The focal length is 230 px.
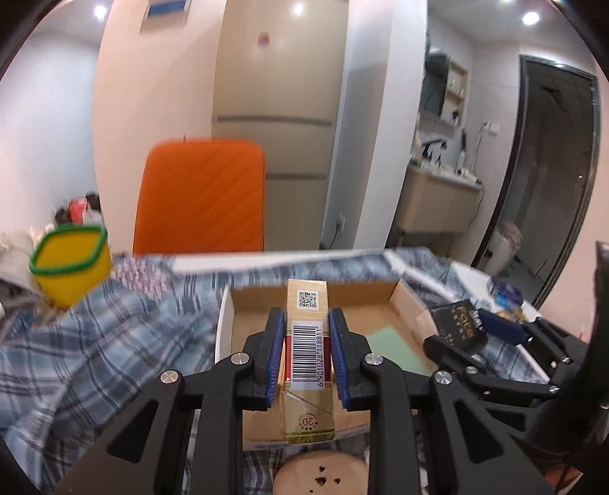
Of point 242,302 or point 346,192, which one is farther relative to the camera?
point 346,192

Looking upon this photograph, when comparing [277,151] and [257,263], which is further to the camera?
[277,151]

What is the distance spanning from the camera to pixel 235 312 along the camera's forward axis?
281 millimetres

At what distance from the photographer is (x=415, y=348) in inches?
10.10

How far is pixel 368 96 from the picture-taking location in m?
1.029

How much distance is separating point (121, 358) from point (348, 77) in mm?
1670

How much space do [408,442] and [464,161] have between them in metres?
2.270

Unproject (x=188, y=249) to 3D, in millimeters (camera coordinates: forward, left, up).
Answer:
(559, 302, 13)

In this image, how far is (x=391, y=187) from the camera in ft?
3.942

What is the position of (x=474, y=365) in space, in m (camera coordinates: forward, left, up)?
(0.102, -0.104, -0.068)

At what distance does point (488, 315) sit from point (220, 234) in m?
0.539

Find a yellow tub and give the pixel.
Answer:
(70,266)

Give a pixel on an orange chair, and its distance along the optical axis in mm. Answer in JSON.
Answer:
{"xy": [200, 198], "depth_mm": 516}

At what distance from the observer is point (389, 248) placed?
192.6 cm

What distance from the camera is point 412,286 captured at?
35.4cm

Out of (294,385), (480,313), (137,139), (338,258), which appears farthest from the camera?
(137,139)

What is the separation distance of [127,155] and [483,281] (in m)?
1.802

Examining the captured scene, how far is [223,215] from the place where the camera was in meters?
0.523

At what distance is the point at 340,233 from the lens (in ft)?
4.990

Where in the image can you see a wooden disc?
(324, 473)

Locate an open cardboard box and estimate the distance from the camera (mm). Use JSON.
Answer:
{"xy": [403, 300], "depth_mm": 305}

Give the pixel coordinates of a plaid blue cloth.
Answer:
[95, 342]
